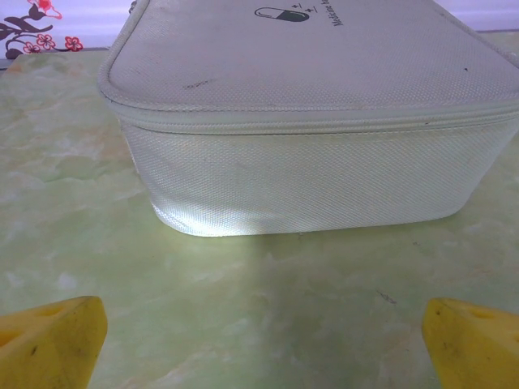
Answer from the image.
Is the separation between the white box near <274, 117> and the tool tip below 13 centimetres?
yep
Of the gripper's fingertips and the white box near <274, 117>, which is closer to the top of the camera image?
the white box near <274, 117>
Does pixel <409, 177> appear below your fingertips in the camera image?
nope
